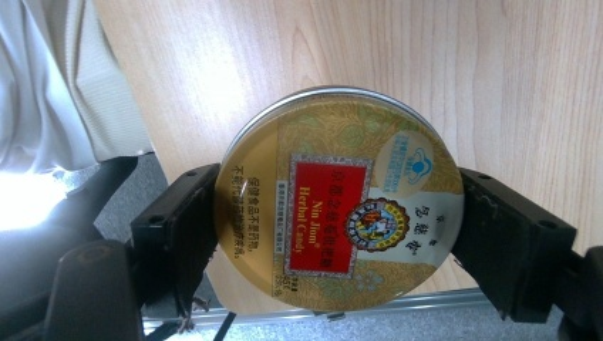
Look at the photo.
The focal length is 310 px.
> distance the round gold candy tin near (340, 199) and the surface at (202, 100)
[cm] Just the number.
17.4
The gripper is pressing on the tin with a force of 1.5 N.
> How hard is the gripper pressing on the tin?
With a force of 1.5 N.
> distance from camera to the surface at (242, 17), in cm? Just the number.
19.9
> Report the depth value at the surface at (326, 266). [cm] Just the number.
8.8
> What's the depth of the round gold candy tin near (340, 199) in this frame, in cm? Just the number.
8.1
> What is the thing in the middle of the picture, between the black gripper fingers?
It is a round gold tin of Nin Jiom Herbal Candy.
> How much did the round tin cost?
The photo can't show its price.
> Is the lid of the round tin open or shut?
The round tin's lid is shut.
